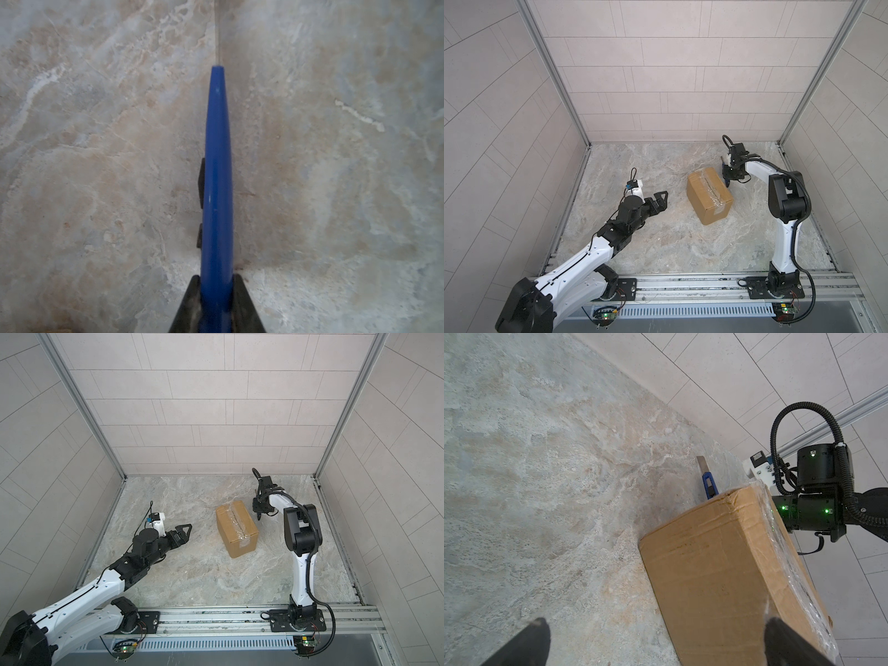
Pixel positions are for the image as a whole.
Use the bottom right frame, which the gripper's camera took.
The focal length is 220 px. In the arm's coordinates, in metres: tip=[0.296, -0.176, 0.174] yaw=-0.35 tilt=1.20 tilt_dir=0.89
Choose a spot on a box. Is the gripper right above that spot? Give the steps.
Box: pixel (710, 582)
Where the gripper would land: (530, 652)
Gap right in the picture: about 0.144 m
Gap up in the picture: about 0.061 m
Picture right, in the arm's axes = (cos(yaw), sin(yaw)) = (cos(-0.35), sin(-0.35)) = (0.939, -0.343)
Picture up, in the arm's axes = (-sin(yaw), cos(yaw)) = (0.343, 0.939)
Move = gap right * picture right + gap up * picture up = 0.144 * (0.939, -0.343) + 0.061 * (0.343, 0.939) = (0.156, 0.008) m
New position = tip + move = (0.296, -0.176) + (0.156, 0.008) = (0.452, -0.168) m
Length of the move = sqrt(0.156^2 + 0.008^2) = 0.156 m
Lined up (within 0.02 m)? 0.156 >= 0.02, so no
